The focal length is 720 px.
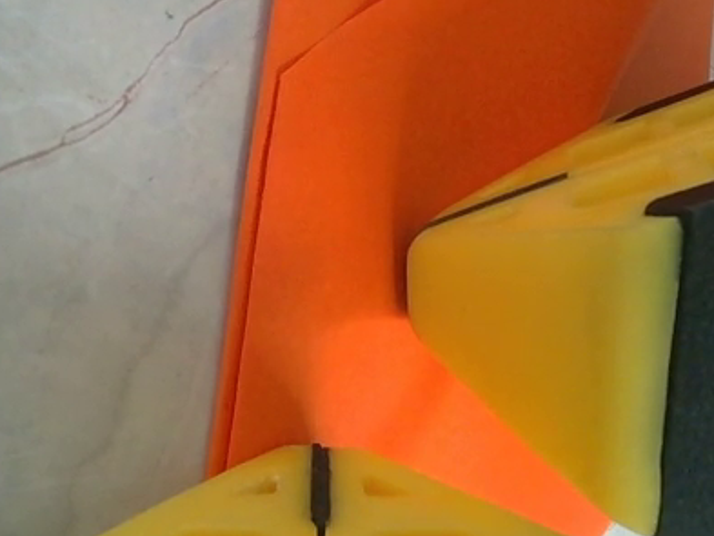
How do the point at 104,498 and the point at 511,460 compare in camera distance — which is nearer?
the point at 104,498

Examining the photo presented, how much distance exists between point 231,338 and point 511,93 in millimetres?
54

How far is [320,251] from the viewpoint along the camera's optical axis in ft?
0.295

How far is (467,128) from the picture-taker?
100 millimetres

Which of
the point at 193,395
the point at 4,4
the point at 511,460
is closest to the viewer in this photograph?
the point at 4,4

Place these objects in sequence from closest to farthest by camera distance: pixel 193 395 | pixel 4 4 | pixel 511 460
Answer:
pixel 4 4, pixel 193 395, pixel 511 460

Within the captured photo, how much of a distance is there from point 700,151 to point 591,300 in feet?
0.073

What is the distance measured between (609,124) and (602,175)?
32 mm

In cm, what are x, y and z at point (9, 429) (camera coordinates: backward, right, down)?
(-7.3, -3.6, 1.7)

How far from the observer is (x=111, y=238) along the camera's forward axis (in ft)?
0.247

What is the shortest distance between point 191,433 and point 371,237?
1.31 inches

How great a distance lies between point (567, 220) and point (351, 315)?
0.105ft

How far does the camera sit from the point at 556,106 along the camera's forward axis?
111mm

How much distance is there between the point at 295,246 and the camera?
0.088 m

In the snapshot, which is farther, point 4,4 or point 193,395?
point 193,395

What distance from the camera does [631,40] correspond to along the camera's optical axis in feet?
0.391

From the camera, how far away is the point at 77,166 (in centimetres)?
7.2

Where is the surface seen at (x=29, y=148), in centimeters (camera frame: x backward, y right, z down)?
(-6.9, -3.3, -1.2)

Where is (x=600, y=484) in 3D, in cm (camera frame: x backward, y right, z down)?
(-7.7, 2.5, 2.2)

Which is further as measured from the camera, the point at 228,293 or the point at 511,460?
the point at 511,460

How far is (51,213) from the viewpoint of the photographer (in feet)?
0.233

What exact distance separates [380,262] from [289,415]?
23mm

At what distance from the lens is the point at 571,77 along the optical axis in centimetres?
11.2
